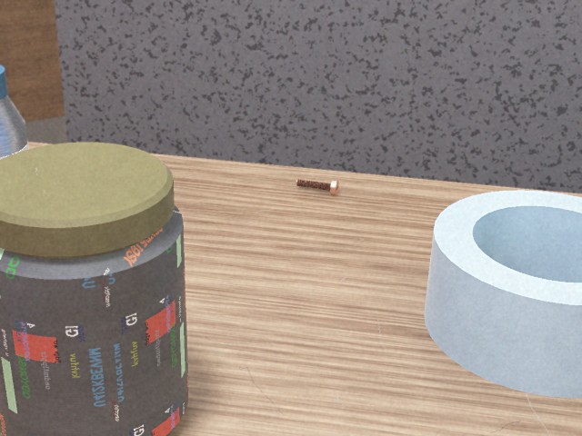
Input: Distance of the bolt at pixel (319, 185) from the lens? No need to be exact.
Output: about 0.56 metres
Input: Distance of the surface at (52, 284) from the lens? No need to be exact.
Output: about 0.30 metres
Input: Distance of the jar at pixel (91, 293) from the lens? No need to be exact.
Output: about 0.30 metres
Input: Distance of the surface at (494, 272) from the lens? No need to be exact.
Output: about 0.39 metres
